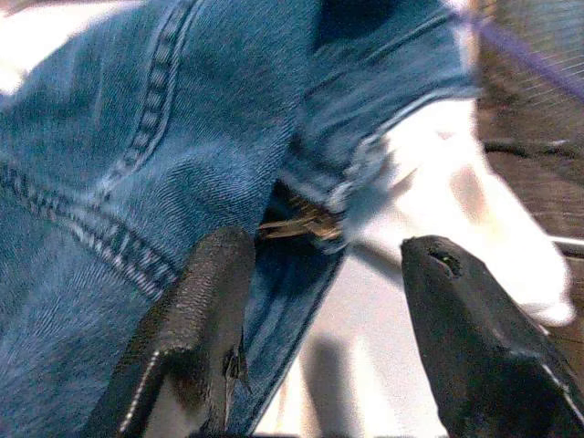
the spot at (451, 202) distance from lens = 16 cm.
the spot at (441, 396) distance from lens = 8 cm.
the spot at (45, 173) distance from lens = 14 cm.
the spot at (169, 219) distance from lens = 11 cm.
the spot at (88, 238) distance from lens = 11 cm.
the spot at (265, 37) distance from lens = 11 cm.
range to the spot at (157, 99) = 12 cm.
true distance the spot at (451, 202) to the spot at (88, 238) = 14 cm.
